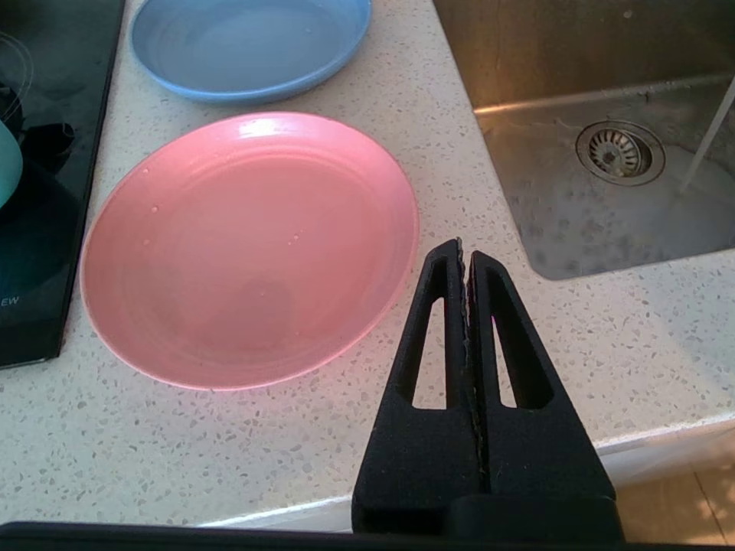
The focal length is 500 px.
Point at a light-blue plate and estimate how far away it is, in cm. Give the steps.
Position in the image: (228, 50)
Edge pixels: (134, 52), (354, 52)
Size in the image = 354 - 134 = 220 px
True size ~ 17.4 cm
Depth = focal length * true size / size in the image = 500 * 17.4 / 220 = 39.5 cm
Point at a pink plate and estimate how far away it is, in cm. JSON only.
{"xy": [252, 243], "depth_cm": 32.0}
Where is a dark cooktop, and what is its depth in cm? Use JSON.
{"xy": [31, 48], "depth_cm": 43.0}
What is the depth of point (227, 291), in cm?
30.4
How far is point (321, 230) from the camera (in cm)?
32.3
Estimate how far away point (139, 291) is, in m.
0.296
